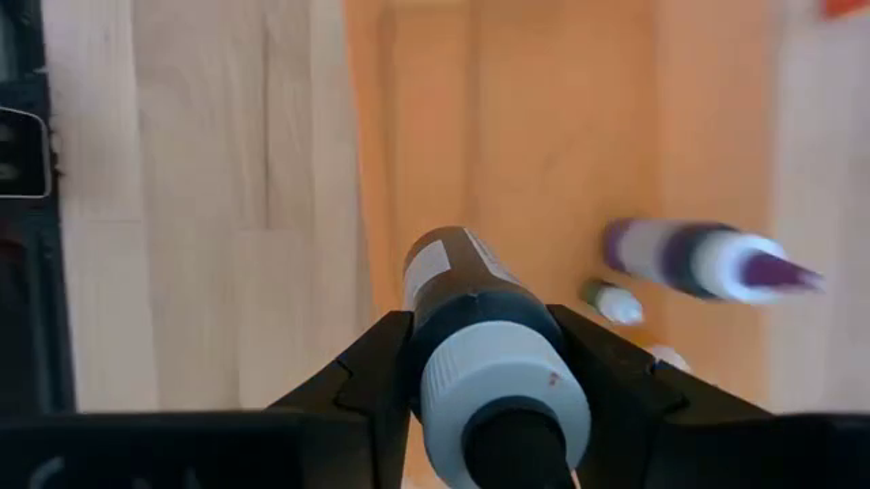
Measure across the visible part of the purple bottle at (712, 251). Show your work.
True span ≈ 3.3 cm
Edge pixels: (708, 299), (715, 222)
Span in the image = sqrt((715 - 708)^2 + (299 - 222)^2) = 77 px
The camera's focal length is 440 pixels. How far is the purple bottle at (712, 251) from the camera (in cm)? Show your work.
Distance = focal length * true span / span in the image = 440 * 3.3 / 77 = 18.9 cm
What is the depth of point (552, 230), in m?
0.262
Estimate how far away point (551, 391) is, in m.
0.069
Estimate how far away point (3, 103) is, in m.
0.227
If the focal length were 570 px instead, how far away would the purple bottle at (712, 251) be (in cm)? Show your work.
Distance = focal length * true span / span in the image = 570 * 3.3 / 77 = 24.4 cm
